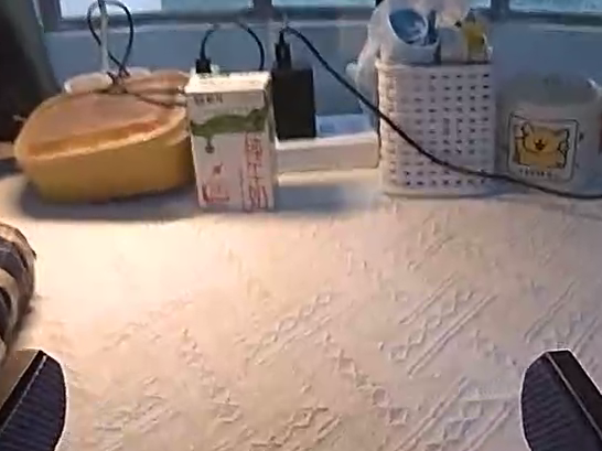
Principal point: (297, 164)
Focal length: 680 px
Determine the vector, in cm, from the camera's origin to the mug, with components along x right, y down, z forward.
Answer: (22.4, -4.0, 52.6)
